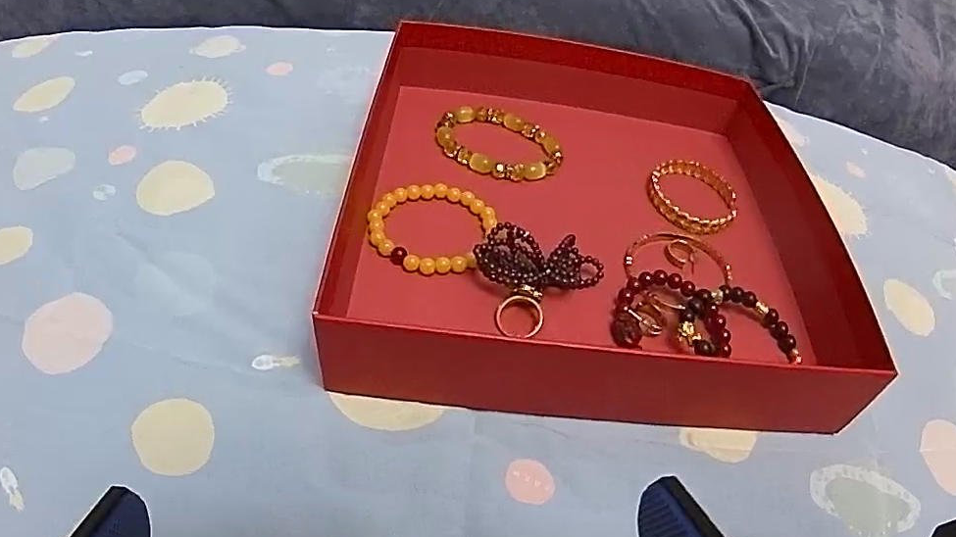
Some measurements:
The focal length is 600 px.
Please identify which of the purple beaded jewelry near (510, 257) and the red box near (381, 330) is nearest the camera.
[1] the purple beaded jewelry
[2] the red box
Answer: [2] the red box
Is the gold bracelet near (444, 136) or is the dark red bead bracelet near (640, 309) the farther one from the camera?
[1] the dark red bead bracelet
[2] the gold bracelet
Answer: [2] the gold bracelet
